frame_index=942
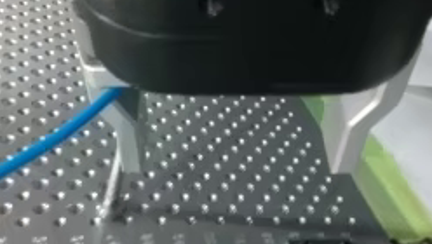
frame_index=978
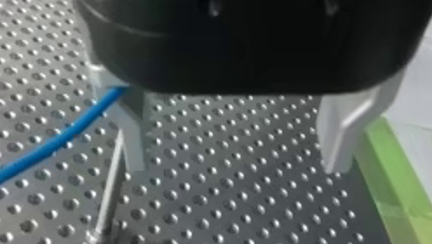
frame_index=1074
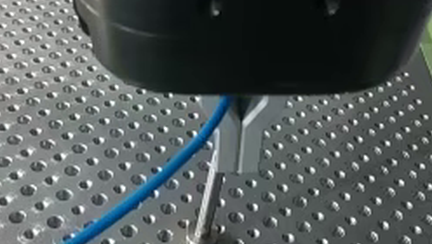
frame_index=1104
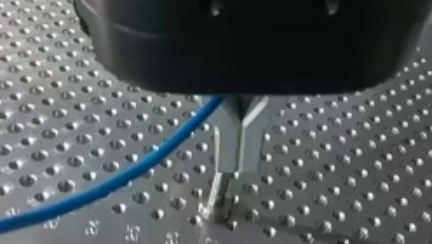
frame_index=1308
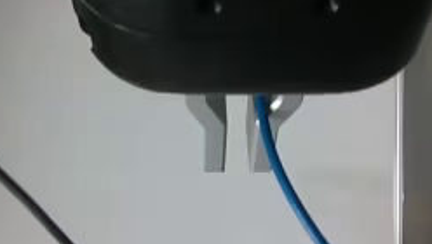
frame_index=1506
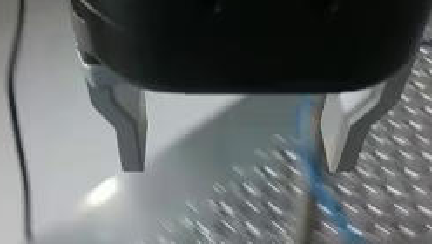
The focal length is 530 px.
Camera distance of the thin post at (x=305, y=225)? 26.6 cm.
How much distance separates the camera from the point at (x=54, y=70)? The camera is 41.5 cm from the point at (x=54, y=70).
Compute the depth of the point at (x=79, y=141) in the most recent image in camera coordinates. Around 35.5 cm.
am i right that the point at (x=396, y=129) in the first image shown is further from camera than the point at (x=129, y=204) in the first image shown yes
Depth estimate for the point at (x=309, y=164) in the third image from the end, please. About 32.7 cm from the camera.
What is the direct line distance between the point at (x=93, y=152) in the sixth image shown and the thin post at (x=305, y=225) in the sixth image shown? 15.4 cm
